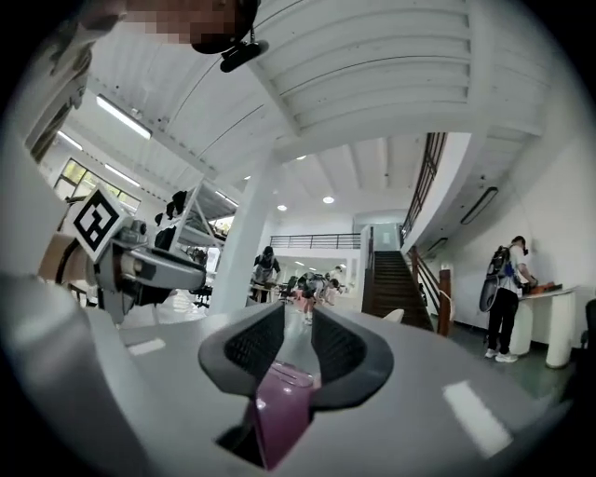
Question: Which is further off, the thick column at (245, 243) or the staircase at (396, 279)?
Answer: The staircase.

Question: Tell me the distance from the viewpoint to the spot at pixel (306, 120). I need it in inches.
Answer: 53.5 in.

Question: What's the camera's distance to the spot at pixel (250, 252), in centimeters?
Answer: 126.8 cm.

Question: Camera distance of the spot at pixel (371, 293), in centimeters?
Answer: 222.8 cm.

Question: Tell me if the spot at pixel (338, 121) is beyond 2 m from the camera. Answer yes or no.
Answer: No.

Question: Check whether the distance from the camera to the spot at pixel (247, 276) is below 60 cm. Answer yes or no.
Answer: No.

